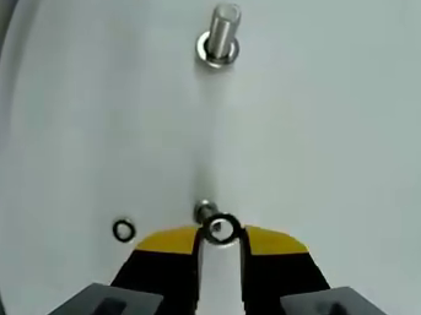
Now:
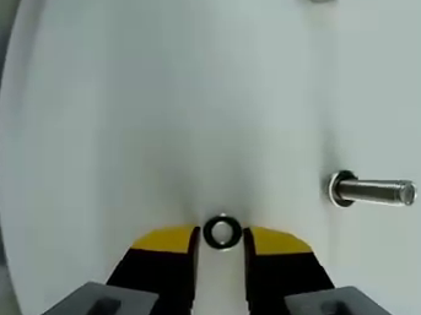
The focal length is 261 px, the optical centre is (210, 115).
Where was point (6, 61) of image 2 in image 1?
out of view
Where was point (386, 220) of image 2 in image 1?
hidden
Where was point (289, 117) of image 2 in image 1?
[171, 158]
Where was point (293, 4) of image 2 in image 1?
[191, 75]
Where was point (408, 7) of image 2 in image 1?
[307, 70]
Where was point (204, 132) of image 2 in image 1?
[115, 163]
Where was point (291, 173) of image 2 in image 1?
[169, 195]
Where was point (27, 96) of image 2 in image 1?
[8, 122]
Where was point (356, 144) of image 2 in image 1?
[221, 181]
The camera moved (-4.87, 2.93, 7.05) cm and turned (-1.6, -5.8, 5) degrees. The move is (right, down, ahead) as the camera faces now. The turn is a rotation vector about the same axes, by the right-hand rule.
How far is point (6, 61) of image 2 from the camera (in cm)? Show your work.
Same point in image 1: out of view, so can't triangulate
Estimated depth ≈ 14.9 cm
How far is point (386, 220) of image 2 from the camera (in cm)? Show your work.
Same point in image 1: hidden, so can't triangulate
Estimated depth ≈ 12.0 cm
